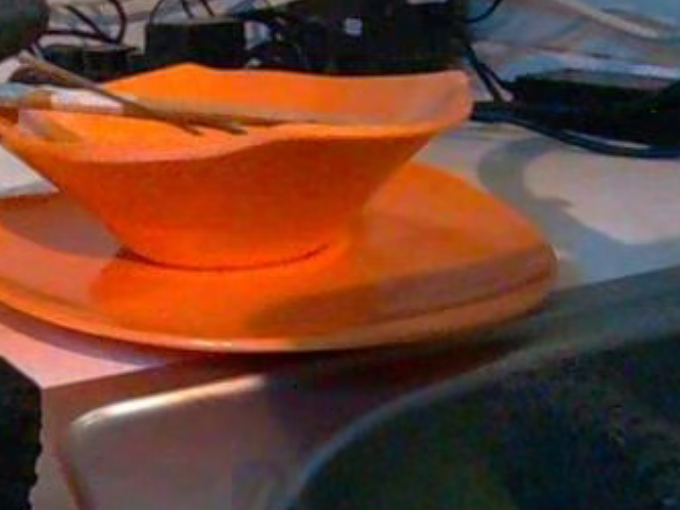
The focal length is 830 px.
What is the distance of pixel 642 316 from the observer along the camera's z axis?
30.9 cm

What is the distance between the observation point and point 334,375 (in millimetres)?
250

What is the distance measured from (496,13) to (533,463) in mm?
666

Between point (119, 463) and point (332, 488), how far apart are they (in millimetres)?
58

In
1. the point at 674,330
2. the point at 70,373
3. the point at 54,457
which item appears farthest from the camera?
the point at 674,330

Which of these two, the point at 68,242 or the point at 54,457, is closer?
the point at 54,457

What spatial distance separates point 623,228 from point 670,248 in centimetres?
2.8

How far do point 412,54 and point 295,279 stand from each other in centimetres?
46.4

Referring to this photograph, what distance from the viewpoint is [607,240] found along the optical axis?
0.380 meters

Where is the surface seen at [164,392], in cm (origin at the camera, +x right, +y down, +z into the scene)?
(-5.1, 3.9, 23.2)

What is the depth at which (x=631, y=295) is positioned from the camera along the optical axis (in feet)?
1.055

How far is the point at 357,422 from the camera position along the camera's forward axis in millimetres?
234

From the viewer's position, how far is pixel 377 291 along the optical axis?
284 mm

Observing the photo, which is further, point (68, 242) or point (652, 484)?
point (68, 242)

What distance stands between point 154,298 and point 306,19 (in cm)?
48.9

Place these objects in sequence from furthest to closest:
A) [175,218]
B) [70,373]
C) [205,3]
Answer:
[205,3]
[175,218]
[70,373]

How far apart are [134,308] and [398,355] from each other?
0.291 feet

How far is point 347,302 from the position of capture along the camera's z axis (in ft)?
0.901

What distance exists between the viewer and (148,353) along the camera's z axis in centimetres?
25.3

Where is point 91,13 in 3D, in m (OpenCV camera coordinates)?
(-0.241, -0.233, 0.789)

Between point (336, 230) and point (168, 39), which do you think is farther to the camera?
point (168, 39)

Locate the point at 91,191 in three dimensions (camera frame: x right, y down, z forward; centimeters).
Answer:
(-8.3, -2.1, 26.8)

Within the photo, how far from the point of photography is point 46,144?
25.6 centimetres
